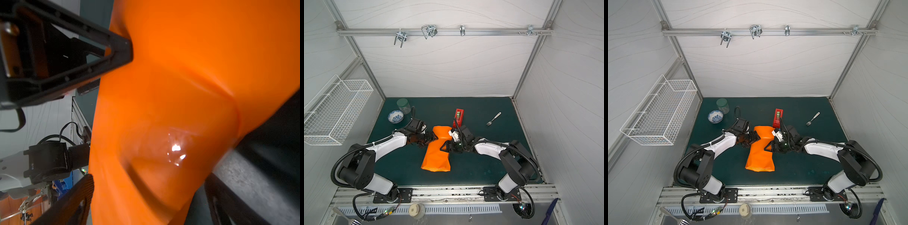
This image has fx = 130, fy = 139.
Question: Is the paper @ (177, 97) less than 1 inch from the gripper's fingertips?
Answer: Nope

